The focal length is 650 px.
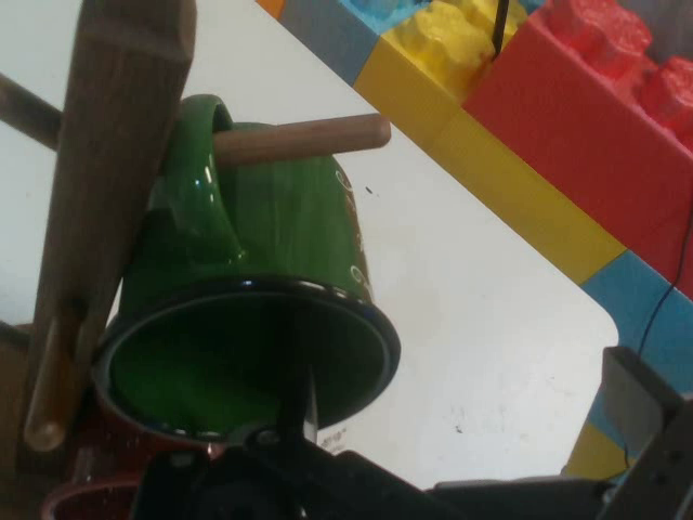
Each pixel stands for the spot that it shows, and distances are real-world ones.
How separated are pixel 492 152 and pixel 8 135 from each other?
633mm

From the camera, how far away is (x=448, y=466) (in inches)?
18.79

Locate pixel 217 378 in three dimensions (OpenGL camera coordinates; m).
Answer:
(-0.045, -0.042, -0.229)

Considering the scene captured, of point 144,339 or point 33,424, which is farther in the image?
point 144,339

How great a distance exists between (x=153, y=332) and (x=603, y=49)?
72.9 cm

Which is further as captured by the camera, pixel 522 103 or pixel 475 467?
pixel 522 103

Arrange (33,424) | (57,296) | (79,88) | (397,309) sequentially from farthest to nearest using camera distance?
(397,309)
(57,296)
(33,424)
(79,88)

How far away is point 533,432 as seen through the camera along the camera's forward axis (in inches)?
20.67

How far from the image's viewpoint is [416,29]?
35.75 inches

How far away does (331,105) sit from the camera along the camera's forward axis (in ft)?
2.088

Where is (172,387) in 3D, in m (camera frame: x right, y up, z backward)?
(-0.058, -0.043, -0.220)

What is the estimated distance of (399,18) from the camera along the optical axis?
3.141 feet

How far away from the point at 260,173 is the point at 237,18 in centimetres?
50.5

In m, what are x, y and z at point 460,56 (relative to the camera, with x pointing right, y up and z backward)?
(0.156, 0.279, -0.908)

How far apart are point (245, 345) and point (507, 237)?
17.80 inches

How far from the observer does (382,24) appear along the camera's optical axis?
3.058 feet

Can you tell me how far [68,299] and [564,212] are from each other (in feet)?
2.647

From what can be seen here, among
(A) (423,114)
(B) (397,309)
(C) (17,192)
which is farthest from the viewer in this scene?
(A) (423,114)

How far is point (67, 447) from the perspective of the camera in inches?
11.29

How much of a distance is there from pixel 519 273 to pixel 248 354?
0.434 meters

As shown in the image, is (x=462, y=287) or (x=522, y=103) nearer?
(x=462, y=287)

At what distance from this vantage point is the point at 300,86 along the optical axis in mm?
632

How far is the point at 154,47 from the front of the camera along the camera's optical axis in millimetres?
131
